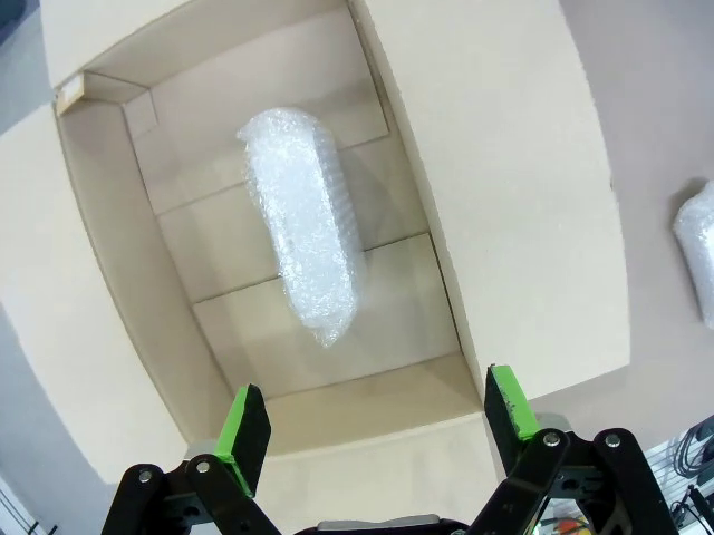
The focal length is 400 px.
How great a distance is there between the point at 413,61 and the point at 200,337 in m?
0.323

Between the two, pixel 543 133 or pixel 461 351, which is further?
pixel 461 351

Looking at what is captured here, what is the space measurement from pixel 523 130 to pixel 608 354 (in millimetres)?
175

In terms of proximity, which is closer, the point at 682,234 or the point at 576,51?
the point at 576,51

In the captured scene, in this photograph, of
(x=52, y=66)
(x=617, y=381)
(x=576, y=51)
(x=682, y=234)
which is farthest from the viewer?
(x=617, y=381)

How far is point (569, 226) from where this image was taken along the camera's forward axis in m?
0.234

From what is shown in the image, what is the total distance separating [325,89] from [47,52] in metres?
0.248

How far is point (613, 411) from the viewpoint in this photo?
395mm

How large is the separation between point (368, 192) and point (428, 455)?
0.735ft

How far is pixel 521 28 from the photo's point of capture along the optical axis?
20.0cm

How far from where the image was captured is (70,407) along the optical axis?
0.294 meters

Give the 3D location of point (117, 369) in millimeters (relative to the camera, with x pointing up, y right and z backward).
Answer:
(-82, -200, -293)

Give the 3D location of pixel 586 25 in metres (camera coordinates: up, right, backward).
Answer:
(0.230, 0.215, -0.282)

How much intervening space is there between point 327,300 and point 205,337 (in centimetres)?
17.6

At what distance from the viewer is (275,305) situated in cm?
38.1

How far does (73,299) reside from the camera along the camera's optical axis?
0.275 m

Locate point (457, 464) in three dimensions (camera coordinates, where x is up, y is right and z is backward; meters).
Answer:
(-0.150, 0.080, -0.284)

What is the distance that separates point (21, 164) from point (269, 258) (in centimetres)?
24.5

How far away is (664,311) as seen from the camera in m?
0.355

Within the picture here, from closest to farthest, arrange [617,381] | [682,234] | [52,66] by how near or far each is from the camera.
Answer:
[52,66] < [682,234] < [617,381]

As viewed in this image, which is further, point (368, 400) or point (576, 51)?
point (368, 400)

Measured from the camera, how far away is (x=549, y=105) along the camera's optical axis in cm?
21.3

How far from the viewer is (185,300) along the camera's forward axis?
38.4 cm
